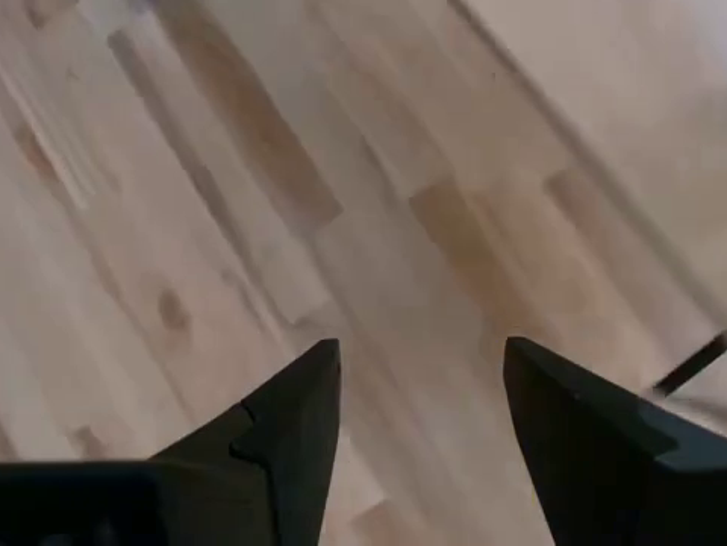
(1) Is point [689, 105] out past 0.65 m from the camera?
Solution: no
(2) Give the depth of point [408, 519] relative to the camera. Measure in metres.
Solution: 0.352
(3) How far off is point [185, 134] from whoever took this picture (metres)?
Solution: 0.388
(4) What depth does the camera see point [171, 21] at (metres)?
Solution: 0.397
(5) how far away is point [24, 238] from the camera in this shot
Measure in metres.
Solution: 0.390
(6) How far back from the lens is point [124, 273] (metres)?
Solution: 0.381
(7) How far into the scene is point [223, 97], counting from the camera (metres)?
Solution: 0.388
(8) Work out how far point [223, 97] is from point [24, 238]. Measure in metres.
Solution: 0.190
